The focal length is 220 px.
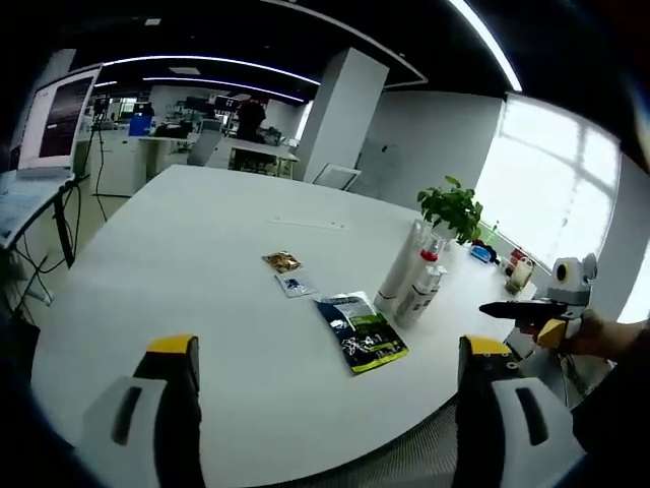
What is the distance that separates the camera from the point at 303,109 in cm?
550.4

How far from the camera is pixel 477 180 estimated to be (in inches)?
81.58

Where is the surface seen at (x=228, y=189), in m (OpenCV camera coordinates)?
(-0.388, -0.205, 0.736)

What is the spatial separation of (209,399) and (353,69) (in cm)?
338.9

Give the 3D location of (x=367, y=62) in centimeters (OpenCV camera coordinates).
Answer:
(54.3, -261.9, 225.3)

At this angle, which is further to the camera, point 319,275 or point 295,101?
point 295,101

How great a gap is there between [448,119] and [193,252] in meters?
3.32

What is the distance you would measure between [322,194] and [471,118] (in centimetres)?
258.6

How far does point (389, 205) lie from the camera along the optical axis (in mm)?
1455

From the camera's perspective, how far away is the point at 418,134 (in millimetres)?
2795

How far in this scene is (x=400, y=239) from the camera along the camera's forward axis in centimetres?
84.4

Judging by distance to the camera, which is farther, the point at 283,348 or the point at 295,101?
the point at 295,101

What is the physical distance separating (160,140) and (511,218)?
13.489 feet

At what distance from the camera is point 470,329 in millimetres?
413

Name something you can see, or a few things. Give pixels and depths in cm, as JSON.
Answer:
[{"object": "potted plant", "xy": [454, 208], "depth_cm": 89.7}, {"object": "dark green pouch", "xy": [361, 330], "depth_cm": 32.6}]

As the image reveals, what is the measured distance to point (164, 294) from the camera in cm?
24.9

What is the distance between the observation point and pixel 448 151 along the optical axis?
240.2cm
